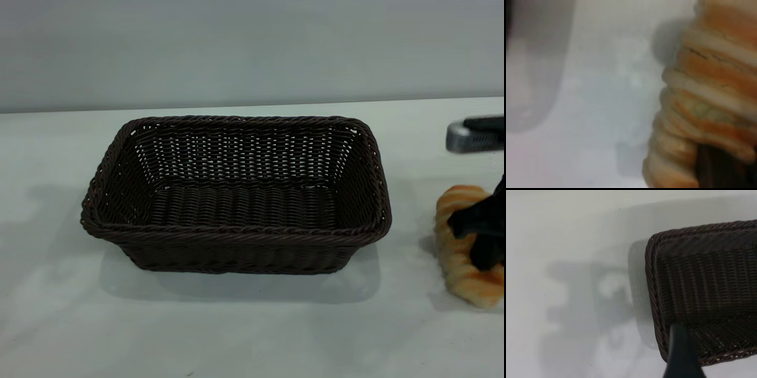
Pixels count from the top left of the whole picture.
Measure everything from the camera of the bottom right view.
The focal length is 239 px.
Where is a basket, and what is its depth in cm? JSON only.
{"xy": [702, 292], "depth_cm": 44.0}
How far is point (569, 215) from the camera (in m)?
0.420
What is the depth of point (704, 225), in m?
0.337
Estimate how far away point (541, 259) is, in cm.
40.9
